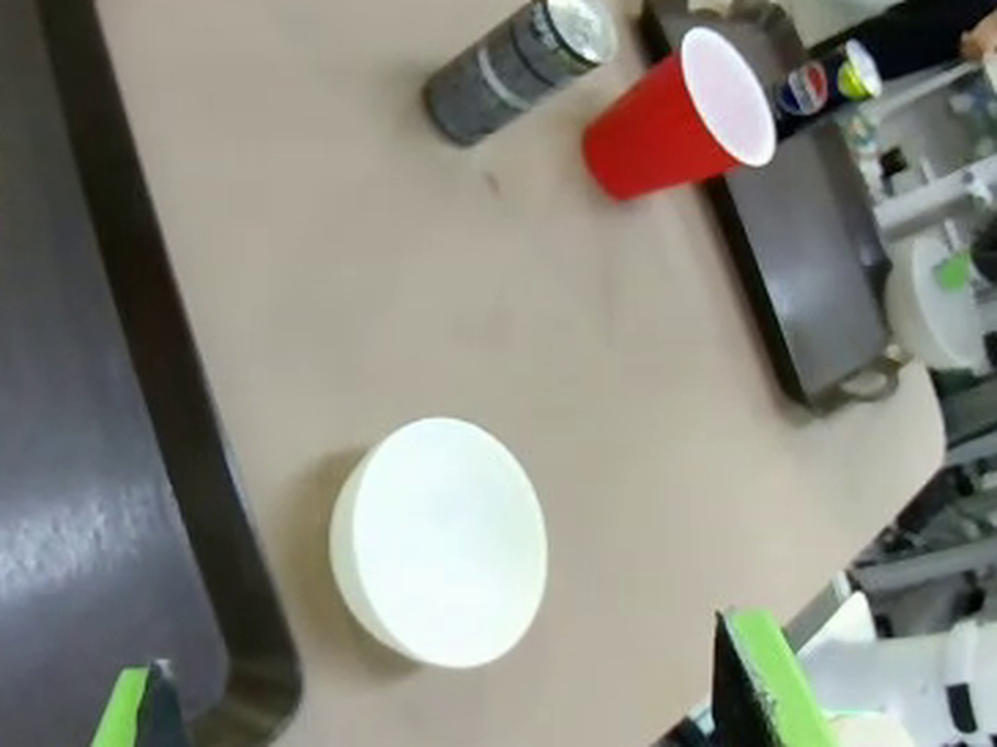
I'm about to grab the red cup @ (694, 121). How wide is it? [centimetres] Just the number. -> 8.0
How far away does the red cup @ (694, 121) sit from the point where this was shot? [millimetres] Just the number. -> 591
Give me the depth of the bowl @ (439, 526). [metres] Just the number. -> 0.437
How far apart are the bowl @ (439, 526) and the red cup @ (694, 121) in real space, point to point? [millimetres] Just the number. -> 307
